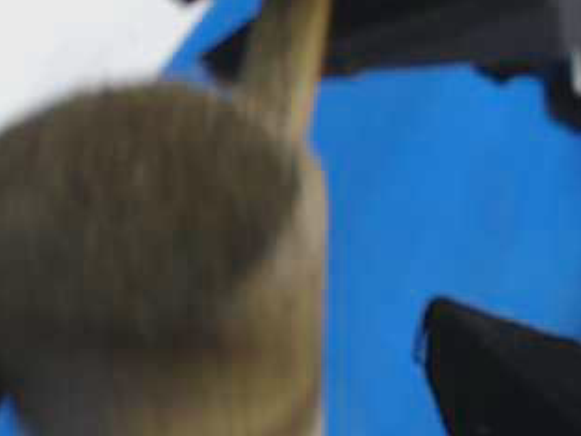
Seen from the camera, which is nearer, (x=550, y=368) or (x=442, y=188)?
(x=550, y=368)

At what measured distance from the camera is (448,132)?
2.005 ft

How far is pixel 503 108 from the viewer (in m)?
0.67

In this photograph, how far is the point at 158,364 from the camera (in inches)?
4.52

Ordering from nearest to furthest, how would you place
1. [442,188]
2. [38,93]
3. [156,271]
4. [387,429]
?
[156,271] → [38,93] → [387,429] → [442,188]

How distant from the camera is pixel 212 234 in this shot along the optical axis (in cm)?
11.8

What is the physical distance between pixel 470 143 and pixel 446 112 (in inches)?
0.94

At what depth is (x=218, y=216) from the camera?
0.392 ft

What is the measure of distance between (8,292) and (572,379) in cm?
5.8

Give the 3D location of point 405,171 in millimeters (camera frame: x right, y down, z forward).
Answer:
(55, -22, 570)

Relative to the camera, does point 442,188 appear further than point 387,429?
Yes

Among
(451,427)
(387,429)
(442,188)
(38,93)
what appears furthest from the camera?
(442,188)

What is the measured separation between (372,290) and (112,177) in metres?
0.40

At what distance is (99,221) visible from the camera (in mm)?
120

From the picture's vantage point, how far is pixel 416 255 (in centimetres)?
56.0

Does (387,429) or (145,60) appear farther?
(387,429)

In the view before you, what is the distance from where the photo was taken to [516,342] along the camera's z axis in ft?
0.45

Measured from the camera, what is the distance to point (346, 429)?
484 millimetres

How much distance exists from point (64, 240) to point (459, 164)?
1.660 ft

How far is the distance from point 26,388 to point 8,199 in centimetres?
2.0

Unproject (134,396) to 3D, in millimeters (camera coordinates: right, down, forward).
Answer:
(-16, 18, 118)

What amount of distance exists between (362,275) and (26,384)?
403 mm

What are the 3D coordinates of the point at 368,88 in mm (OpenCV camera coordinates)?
(36, -61, 563)
